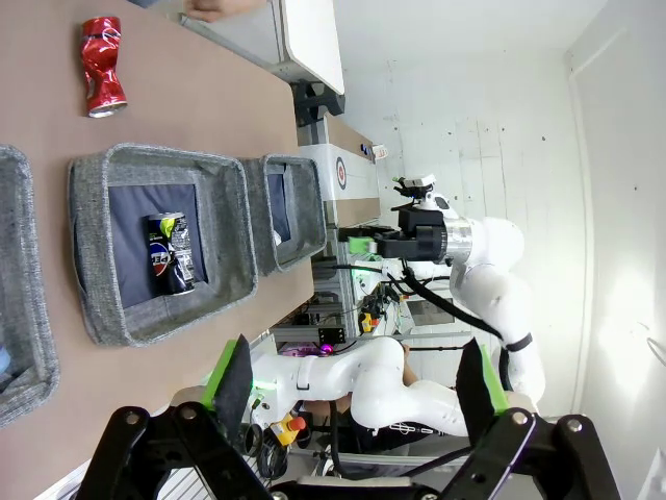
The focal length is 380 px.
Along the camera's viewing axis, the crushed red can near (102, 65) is 35.0 centimeters out.
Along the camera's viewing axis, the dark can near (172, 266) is 47.2 centimeters out.
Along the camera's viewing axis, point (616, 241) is 237.1 centimeters out.
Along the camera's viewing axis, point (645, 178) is 188.2 centimeters out.
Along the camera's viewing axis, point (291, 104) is 99.1 centimeters out.
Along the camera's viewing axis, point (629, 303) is 221.3 centimeters out.
